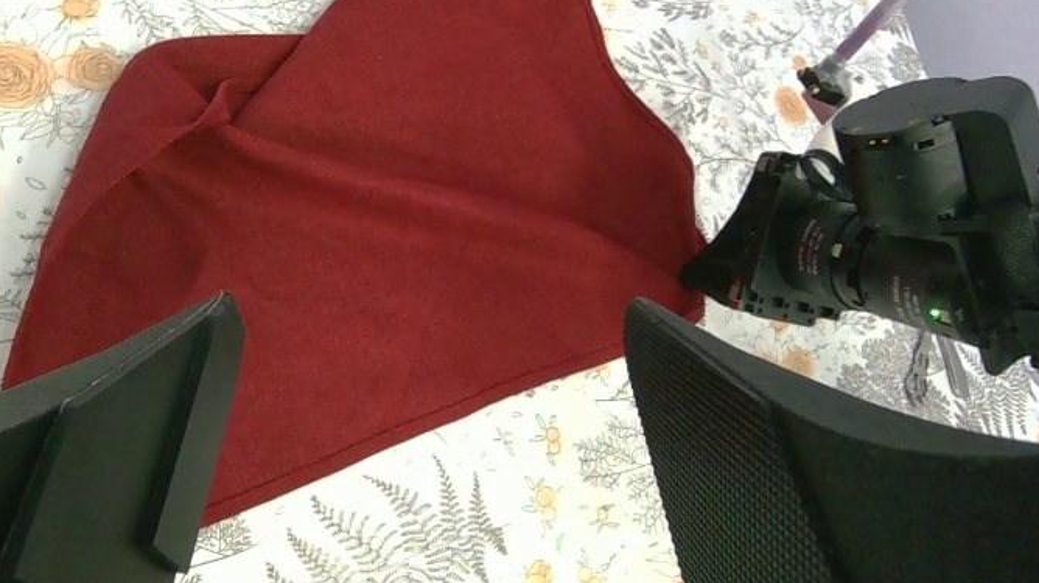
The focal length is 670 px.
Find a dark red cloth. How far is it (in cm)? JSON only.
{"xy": [403, 171], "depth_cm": 41.7}
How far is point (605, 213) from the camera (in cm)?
47.3
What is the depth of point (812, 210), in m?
0.379
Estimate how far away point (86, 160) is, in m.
0.336
